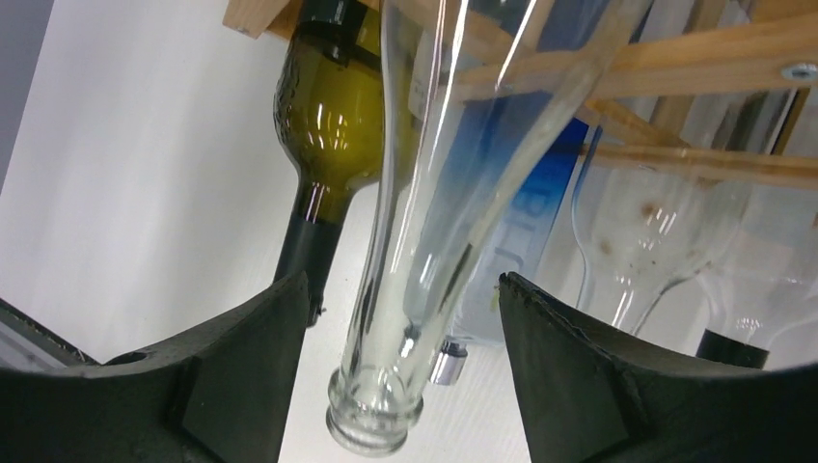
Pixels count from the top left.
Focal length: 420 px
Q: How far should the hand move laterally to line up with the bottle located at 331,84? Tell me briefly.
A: 33 mm to the left, more or less.
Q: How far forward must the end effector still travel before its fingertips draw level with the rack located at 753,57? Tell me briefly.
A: I'd say 14 mm.
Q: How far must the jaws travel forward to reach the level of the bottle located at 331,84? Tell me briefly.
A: Close to 90 mm.
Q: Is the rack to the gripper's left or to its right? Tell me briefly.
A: Pretty sure it's right.
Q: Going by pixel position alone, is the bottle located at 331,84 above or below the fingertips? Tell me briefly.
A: In the image, the bottle located at 331,84 is above the fingertips.
